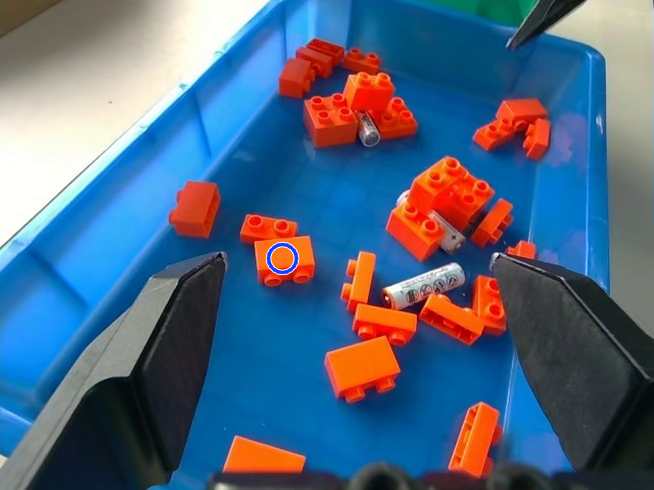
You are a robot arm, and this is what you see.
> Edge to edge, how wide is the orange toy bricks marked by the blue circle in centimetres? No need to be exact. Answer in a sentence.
The physical width of the orange toy bricks marked by the blue circle comes out to 3 cm.
